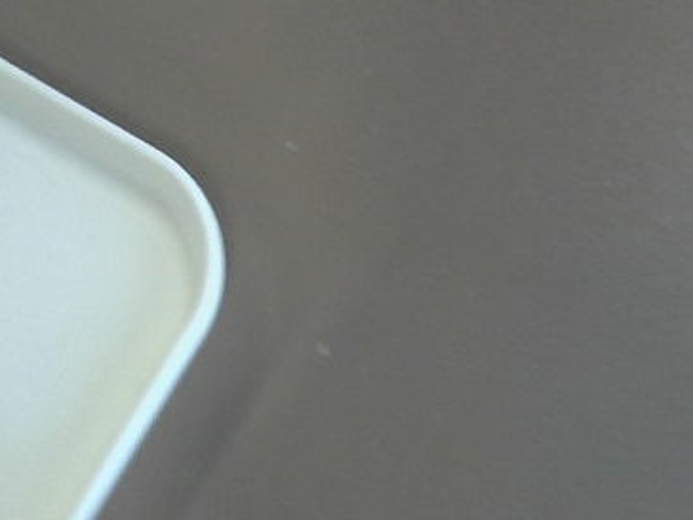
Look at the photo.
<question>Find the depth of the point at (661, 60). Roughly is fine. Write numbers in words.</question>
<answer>two hundred forty-five millimetres</answer>
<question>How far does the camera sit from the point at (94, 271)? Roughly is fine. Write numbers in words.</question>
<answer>two hundred thirty-eight millimetres</answer>
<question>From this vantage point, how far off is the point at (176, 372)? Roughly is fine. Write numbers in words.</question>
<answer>two hundred twenty-nine millimetres</answer>
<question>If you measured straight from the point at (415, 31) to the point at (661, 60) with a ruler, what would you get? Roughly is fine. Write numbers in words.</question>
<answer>sixty-eight millimetres</answer>
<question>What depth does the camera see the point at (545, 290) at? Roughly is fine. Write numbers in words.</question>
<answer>two hundred twenty-nine millimetres</answer>
